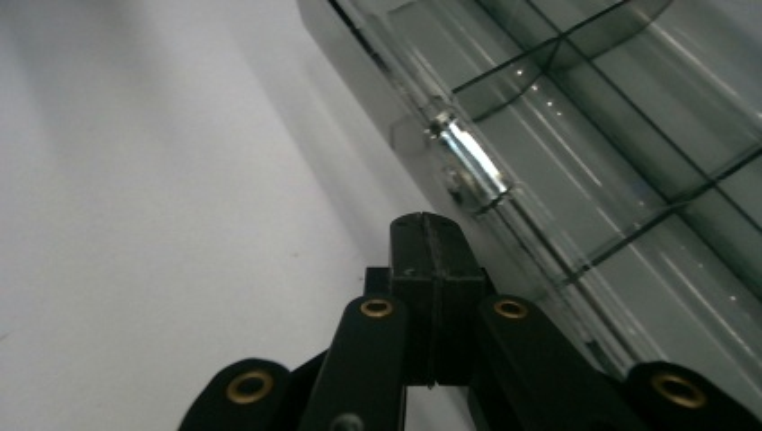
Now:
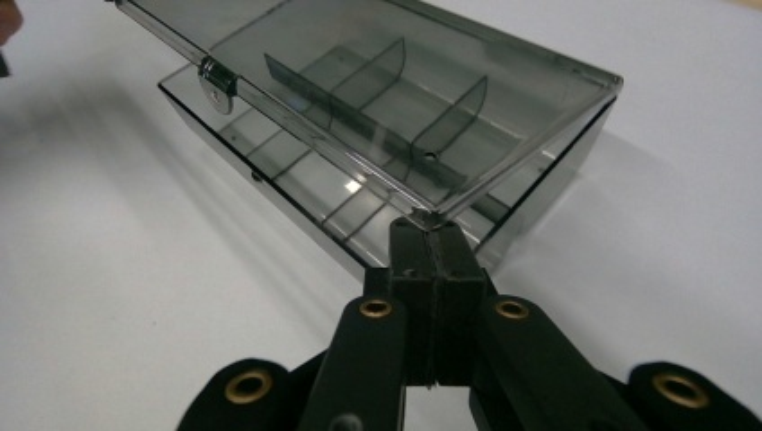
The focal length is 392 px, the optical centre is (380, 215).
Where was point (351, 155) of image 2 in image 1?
moved
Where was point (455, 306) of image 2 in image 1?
on the gripper
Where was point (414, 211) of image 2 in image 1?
moved
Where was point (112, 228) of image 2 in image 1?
[278, 114]
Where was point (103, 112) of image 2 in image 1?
out of view
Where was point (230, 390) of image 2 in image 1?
on the gripper
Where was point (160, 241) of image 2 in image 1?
[358, 153]
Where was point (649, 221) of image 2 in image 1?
out of view
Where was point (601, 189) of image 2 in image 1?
out of view
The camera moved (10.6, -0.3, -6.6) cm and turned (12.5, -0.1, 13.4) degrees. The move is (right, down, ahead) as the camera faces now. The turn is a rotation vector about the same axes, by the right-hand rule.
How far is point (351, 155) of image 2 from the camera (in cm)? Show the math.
In image 1: it moved, so can't triangulate
Depth ≈ 12.3 cm
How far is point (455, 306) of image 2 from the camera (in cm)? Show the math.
In image 1: it moves with the camera, so can't triangulate
Depth ≈ 7.5 cm
